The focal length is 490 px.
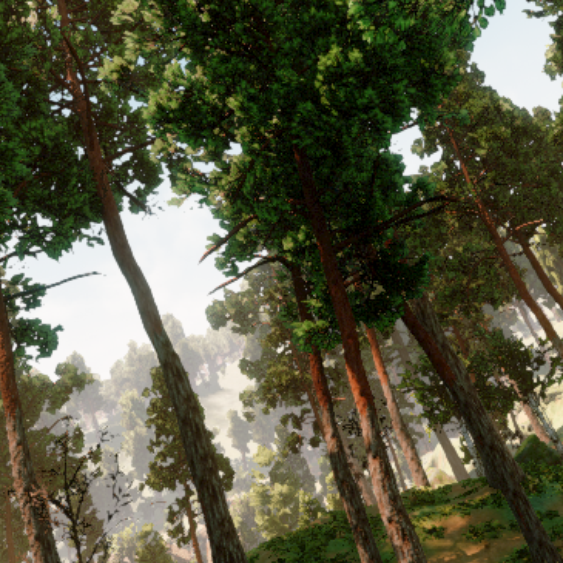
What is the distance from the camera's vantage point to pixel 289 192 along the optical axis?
1607 centimetres

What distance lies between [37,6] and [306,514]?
4231 cm

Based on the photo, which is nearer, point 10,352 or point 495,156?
point 10,352

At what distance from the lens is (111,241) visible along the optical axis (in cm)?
2342

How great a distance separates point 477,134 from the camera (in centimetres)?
3742

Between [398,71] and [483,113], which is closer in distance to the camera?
[398,71]

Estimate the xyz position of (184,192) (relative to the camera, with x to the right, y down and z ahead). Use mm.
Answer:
(-2285, -2239, 12037)

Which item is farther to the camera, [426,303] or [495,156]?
[495,156]

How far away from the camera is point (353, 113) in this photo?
928 centimetres

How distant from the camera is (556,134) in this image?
1352 inches

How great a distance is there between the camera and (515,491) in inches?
586

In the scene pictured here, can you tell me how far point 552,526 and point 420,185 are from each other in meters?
12.9

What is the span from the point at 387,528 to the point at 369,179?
1059 cm

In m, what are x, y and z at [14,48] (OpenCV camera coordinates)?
(-11.78, -10.53, 22.28)

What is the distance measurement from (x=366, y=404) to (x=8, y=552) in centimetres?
5647

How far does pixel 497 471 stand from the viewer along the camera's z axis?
49.6 feet

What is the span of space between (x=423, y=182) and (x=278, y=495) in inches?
2291

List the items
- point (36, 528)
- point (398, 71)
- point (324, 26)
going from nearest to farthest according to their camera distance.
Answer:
point (398, 71) → point (324, 26) → point (36, 528)

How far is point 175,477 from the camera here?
48608 mm

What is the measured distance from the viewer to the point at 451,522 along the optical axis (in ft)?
66.2

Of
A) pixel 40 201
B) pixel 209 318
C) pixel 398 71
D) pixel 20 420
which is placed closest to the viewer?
pixel 398 71

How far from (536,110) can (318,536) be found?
44.5 m

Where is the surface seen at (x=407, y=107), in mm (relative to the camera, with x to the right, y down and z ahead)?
(2547, -3505, 9346)
